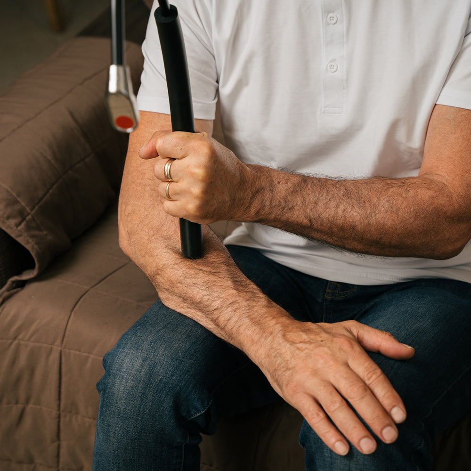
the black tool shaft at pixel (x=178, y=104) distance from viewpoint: 88.3 cm
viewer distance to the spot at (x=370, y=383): 87.7 cm
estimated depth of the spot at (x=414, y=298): 104.3 cm
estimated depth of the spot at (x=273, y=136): 113.8 cm
